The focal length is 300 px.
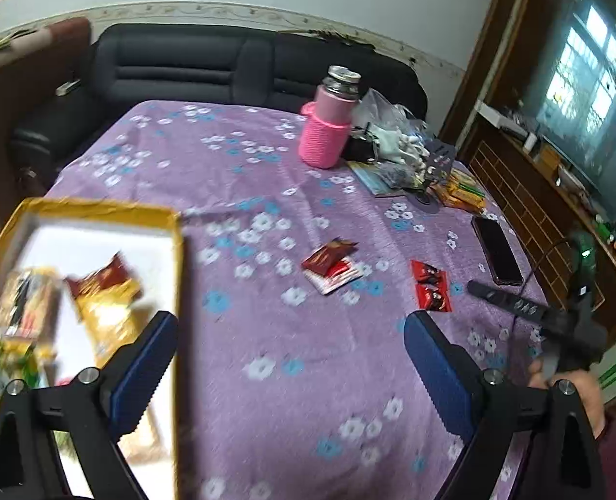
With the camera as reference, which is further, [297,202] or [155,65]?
[155,65]

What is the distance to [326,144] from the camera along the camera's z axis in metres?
0.486

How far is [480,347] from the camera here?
339 mm

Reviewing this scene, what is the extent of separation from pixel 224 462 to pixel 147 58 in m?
1.541

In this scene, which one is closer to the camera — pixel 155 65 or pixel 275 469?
pixel 275 469

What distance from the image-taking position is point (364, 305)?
0.345 meters

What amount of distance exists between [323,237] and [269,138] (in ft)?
0.903

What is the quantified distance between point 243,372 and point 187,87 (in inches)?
53.26

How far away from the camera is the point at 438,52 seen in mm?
1394

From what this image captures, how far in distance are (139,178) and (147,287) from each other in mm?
198

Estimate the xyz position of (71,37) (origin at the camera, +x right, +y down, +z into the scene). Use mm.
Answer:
(-1200, -1073, 840)

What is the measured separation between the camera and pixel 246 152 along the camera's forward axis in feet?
1.656

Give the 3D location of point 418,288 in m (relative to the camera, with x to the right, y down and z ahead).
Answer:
(0.144, 0.051, 0.367)

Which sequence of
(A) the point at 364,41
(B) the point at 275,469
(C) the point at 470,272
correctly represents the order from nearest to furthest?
(B) the point at 275,469
(C) the point at 470,272
(A) the point at 364,41

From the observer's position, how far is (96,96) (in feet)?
3.394

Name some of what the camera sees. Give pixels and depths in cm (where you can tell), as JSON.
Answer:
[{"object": "shallow yellow-rimmed cardboard tray", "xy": [180, 302]}, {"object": "dark red wrapper", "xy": [101, 278], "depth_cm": 23.4}, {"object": "yellow biscuit packet", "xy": [108, 316], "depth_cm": 20.8}, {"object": "counter", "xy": [294, 398], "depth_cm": 25.1}]

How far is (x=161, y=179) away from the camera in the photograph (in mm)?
397

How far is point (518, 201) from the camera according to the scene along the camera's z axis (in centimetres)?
98.2
